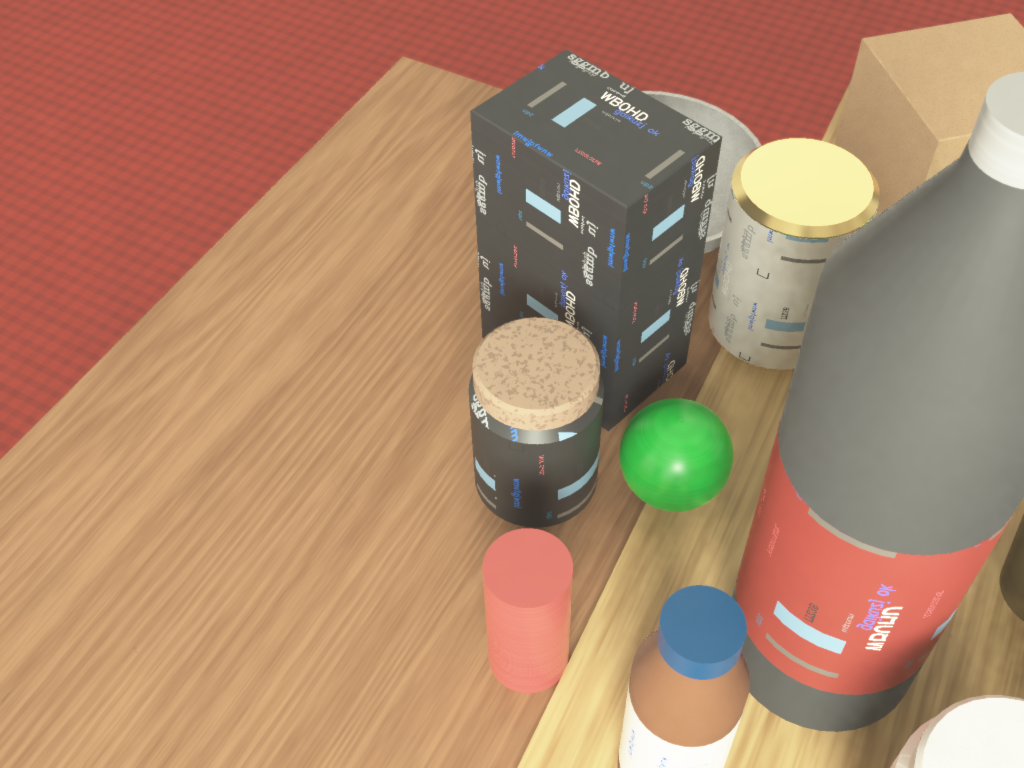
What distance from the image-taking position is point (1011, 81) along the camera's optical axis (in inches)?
12.28

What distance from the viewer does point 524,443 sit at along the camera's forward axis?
1.739 ft

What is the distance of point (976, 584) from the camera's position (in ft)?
1.855

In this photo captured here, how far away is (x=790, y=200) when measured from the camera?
577mm

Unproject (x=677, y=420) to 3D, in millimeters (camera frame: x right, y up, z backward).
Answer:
(80, -18, -559)

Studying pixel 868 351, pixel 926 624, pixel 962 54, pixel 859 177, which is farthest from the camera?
pixel 962 54

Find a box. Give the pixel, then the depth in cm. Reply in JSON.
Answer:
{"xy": [594, 218], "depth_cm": 52.4}

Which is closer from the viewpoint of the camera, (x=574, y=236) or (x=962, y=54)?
(x=574, y=236)

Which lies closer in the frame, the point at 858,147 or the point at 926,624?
the point at 926,624

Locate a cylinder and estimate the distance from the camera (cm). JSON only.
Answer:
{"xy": [528, 608], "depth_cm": 47.3}

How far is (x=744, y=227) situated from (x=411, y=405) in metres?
0.204

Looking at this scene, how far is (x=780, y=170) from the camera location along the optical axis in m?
0.591

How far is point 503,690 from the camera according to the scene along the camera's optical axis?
1.765ft

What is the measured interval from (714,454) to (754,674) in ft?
0.342

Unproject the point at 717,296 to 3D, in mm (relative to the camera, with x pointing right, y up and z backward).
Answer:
(114, 48, -643)

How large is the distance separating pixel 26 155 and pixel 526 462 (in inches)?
77.62

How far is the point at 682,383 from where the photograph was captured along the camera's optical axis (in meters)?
0.650

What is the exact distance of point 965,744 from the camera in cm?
40.3

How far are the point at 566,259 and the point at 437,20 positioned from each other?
6.712 feet
